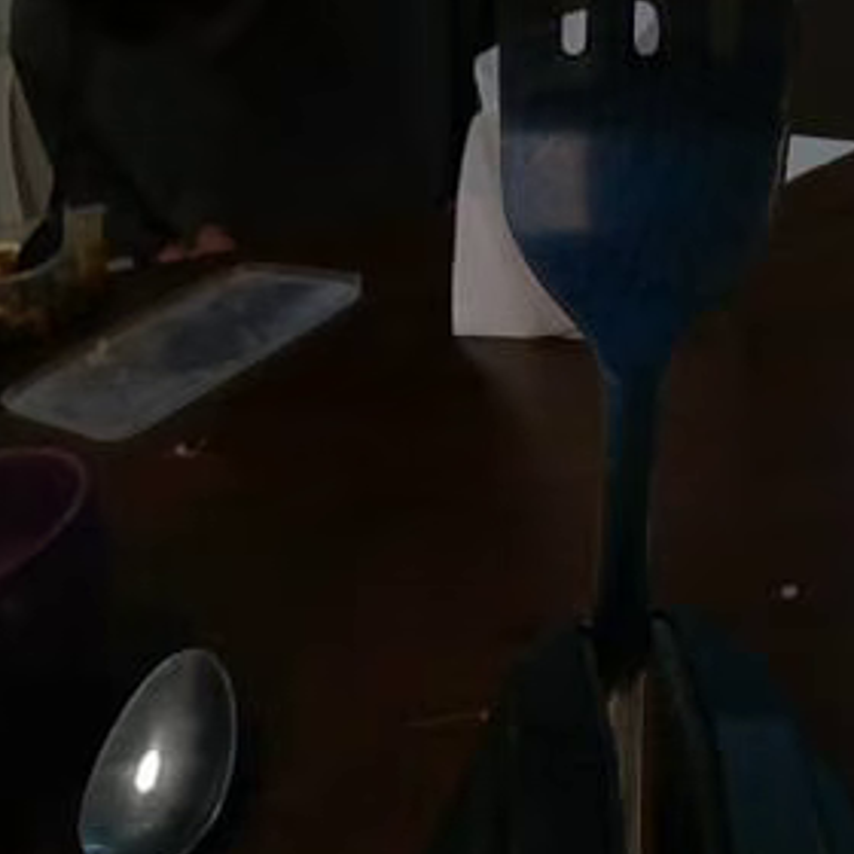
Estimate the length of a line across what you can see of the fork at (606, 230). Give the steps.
Actual span ≈ 2.1 cm
Opposite edges: (513, 230), (764, 230)
Span in pixels = 764 - 513 = 251 px
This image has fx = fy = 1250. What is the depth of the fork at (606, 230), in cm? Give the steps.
Depth = focal length × actual span / span in pixels = 1250 × 2.1 / 251 = 10.5 cm
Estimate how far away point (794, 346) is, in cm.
46.4
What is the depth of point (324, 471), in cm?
46.9
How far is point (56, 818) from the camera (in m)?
0.328
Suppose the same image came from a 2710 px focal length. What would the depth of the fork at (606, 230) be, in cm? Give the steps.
Depth = focal length × actual span / span in pixels = 2710 × 2.1 / 251 = 22.7 cm
